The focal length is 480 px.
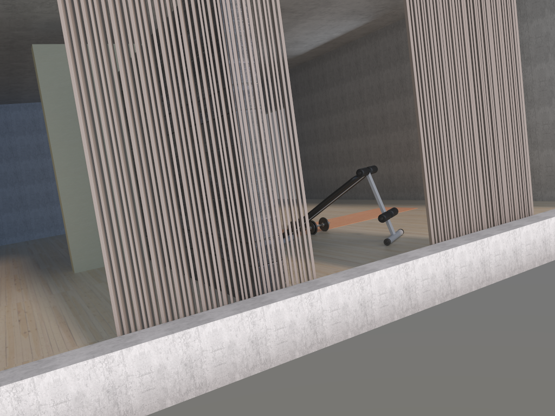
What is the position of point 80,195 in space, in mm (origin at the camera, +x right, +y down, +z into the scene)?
(-2208, -137, 5387)

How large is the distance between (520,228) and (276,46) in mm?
2063

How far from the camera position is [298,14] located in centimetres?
626

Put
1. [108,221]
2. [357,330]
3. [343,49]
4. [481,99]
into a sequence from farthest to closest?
[343,49]
[481,99]
[357,330]
[108,221]

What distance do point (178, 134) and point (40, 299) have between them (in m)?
2.84

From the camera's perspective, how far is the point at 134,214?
7.33ft

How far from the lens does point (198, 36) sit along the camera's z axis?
234cm

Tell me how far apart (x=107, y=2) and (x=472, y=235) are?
4179 millimetres

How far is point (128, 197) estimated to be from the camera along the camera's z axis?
219cm

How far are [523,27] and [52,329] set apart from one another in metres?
5.85

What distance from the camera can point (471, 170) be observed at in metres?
3.34

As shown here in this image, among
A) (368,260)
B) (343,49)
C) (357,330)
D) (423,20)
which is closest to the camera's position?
(357,330)

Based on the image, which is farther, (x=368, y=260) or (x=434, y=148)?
(x=368, y=260)

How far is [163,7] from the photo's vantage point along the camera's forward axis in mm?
2251

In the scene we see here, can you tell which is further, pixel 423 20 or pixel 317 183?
pixel 317 183

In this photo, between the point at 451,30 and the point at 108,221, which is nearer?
the point at 108,221

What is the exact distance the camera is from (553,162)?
18.5ft

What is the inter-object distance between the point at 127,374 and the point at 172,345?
215 mm

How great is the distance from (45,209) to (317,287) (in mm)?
9014

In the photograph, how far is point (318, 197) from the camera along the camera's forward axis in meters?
10.0

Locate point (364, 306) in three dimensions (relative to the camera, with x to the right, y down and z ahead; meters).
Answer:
(0.47, 0.54, 2.62)

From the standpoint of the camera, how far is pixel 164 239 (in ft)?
7.46

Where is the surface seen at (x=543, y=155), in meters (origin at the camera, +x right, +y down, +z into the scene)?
(3.17, -0.62, 5.73)
